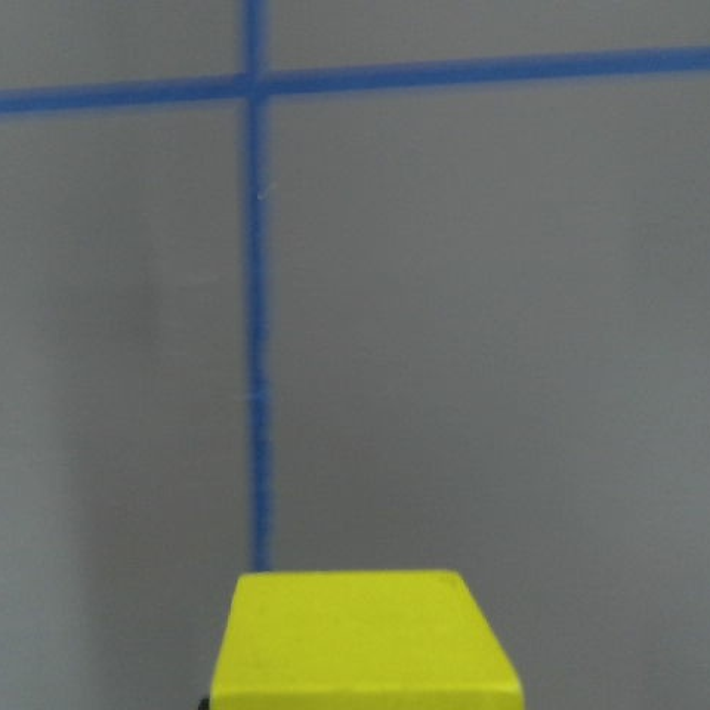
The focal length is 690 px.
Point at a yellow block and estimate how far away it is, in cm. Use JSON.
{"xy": [438, 642], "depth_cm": 12.5}
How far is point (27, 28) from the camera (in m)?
0.303
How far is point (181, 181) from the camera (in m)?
0.311
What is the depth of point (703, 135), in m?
0.299
